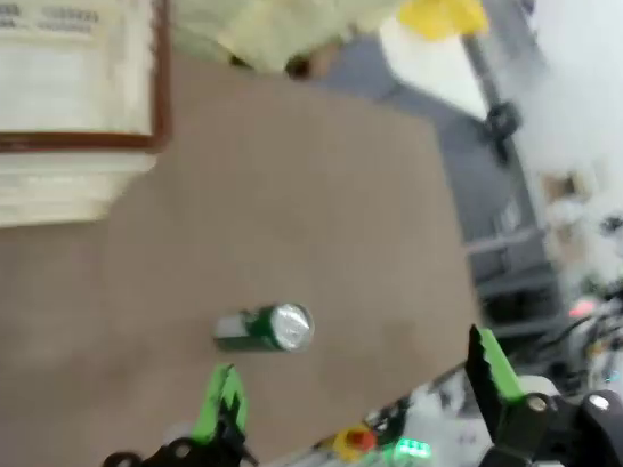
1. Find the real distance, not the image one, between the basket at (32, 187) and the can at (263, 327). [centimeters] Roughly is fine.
26cm
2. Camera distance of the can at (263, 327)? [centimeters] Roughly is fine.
41cm
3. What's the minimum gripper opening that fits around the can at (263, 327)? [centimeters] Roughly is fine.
5cm
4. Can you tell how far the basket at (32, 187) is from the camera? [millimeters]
272mm
